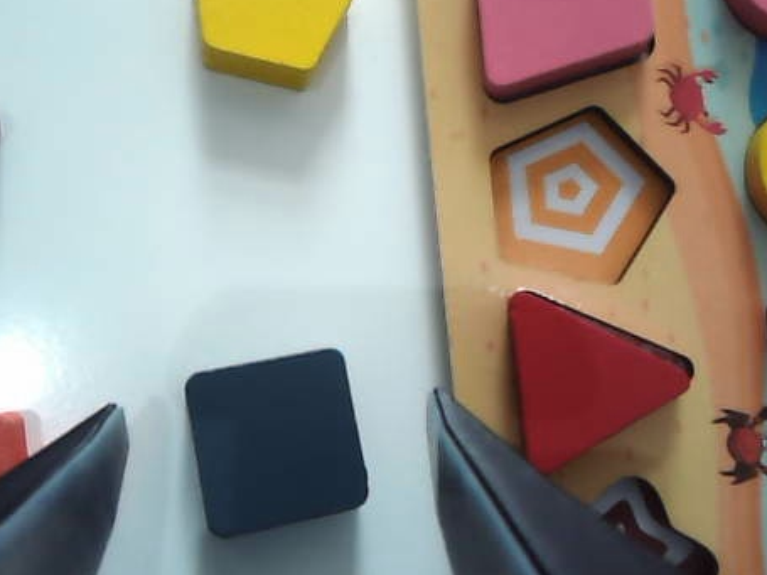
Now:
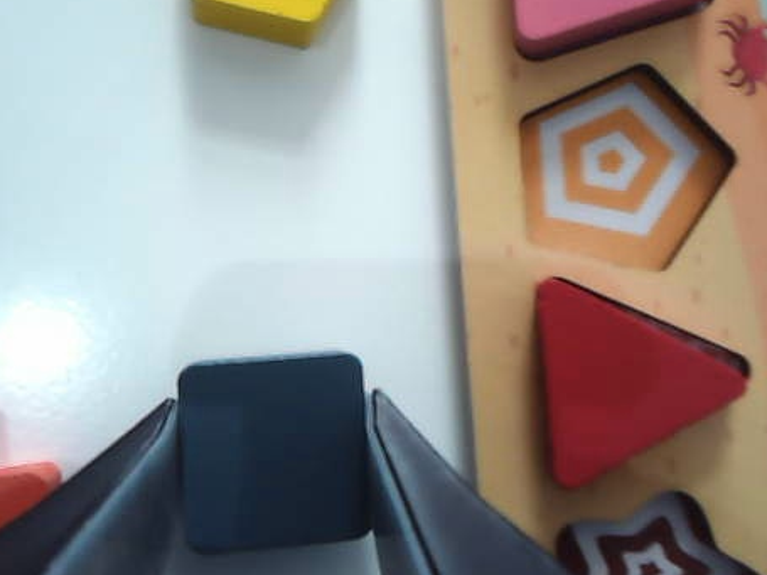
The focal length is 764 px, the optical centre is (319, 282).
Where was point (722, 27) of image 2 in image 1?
[660, 75]
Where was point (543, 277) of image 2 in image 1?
[514, 290]
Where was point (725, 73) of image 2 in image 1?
[664, 114]
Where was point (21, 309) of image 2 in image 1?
[51, 323]
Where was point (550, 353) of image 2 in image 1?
[520, 356]
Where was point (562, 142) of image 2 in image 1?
[527, 173]
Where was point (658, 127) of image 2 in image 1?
[609, 160]
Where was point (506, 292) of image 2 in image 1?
[482, 304]
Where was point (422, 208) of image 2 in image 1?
[407, 231]
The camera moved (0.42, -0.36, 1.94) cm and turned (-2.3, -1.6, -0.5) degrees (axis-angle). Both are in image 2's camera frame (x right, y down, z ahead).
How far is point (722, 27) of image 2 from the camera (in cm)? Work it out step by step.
Match in image 1: (660, 75)
Lens distortion: small
Corrected for the turn = (660, 75) rotated by (2.3, 1.6, 0.5) degrees = (692, 42)
Shift in x = 692 - 722 = -30 px
Pixels from centre = 692 - 319 = 373 px
Depth = (focal length * move right - pixels from centre * move ahead) / shift = (764 * 0.42 - 373 * 1.94) / (-30) = (320.88 - 723.62) / (-30) = -402.74 / (-30) = 13.4 cm
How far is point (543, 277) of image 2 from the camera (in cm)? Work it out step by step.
Match in image 1: (514, 290)
Lens distortion: small
Corrected for the turn = (514, 290) rotated by (2.3, 1.6, 0.5) degrees = (537, 261)
Shift in y = 261 - 277 = -16 px
Pixels from centre = 261 - 282 = -21 px
Depth = (focal length * move down - pixels from centre * move ahead) / shift = (764 * (-0.36) - (-21) * 1.94) / (-16) = (-275.04 - (-40.74)) / (-16) = -234.3 / (-16) = 14.6 cm
